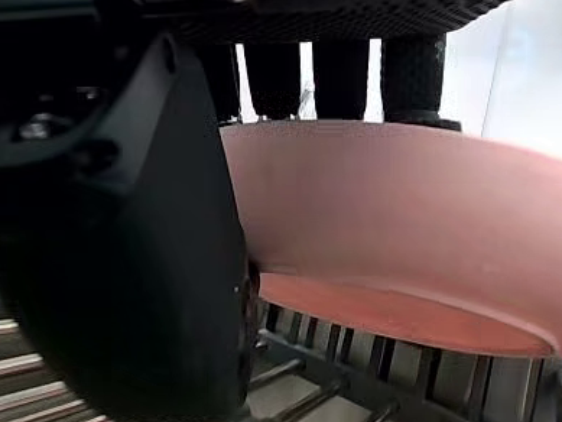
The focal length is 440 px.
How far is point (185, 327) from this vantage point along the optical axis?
0.220ft

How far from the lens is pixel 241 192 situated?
9.6cm

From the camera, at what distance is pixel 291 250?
0.097m

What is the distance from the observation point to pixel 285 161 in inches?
3.75

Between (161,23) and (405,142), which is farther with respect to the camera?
(405,142)

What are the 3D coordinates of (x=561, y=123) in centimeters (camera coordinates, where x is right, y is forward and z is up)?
(23.9, 35.5, 7.4)

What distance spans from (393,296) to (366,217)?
98 mm

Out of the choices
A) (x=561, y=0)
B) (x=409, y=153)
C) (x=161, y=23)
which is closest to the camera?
(x=161, y=23)

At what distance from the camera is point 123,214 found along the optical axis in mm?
53

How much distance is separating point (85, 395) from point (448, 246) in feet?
0.231

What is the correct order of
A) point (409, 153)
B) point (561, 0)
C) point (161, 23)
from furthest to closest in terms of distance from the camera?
point (561, 0) → point (409, 153) → point (161, 23)

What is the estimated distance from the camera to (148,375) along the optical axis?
67mm

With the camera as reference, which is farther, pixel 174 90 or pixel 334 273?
pixel 334 273

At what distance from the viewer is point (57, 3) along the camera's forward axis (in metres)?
0.054

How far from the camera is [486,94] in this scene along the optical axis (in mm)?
388

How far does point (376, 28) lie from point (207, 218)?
49 mm

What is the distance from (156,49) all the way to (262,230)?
49 mm

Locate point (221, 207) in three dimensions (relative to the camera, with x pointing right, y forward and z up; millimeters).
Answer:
(-10, 75, 1)

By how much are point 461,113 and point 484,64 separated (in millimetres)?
51

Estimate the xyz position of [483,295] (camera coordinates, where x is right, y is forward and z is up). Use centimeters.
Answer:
(4.4, 9.5, -1.8)

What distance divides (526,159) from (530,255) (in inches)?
0.81

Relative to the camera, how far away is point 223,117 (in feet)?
0.372

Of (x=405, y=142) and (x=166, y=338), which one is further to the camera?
(x=405, y=142)
